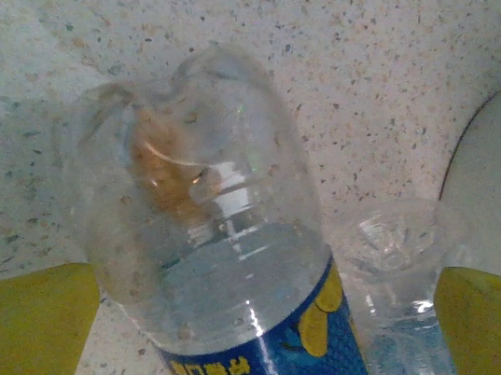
- From the wrist cam's point of view, where is the blue-labelled bottle located at [192, 209] relative to the gripper's aim, horizontally and vertically in centimetres? Number only. Use signs: + is right and down.
= (-1.9, -1.7)
- What is the remaining forward travel for the fingers to reach the blue-labelled bottle located at [192, 209] in centimetres? Number only.
= 0.9
